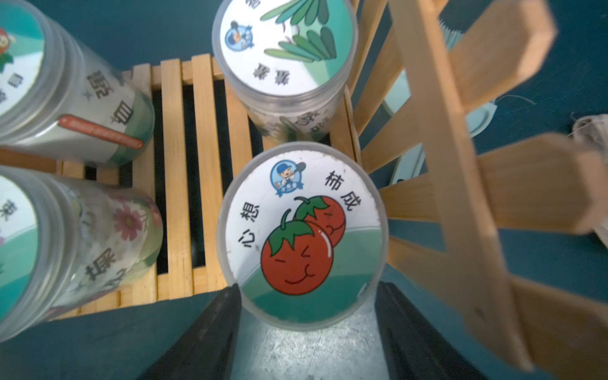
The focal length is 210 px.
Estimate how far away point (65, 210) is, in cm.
11.2
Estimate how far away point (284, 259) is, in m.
0.10
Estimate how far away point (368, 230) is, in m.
0.10
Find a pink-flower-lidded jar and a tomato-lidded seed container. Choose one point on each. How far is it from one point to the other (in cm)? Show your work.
Pink-flower-lidded jar: pixel (81, 231), depth ≈ 11.8 cm
Tomato-lidded seed container: pixel (302, 227), depth ≈ 10.6 cm
Difference across the image ≈ 12.4 cm
Depth difference = 11.8 - 10.6 = 1.2 cm
Straight-line distance = √(difference across the image² + depth difference²) = √(12.4² + 1.2²) = 12.5 cm
